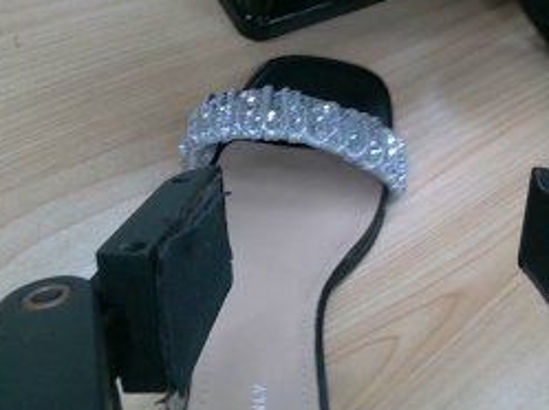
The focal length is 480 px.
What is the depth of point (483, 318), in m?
0.238
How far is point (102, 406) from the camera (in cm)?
5.3
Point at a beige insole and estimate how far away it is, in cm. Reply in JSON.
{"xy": [303, 201], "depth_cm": 23.0}
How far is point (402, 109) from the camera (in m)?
0.268
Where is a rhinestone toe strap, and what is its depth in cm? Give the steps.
Position in the image: (259, 113)
Endpoints: (188, 119), (403, 154)
Size in the image = √((403 − 188)² + (154 − 119)²) = 218 px
Physical size ≈ 9.8 cm
Depth = focal length × physical size / size in the image = 480 × 9.8 / 218 = 21.6 cm
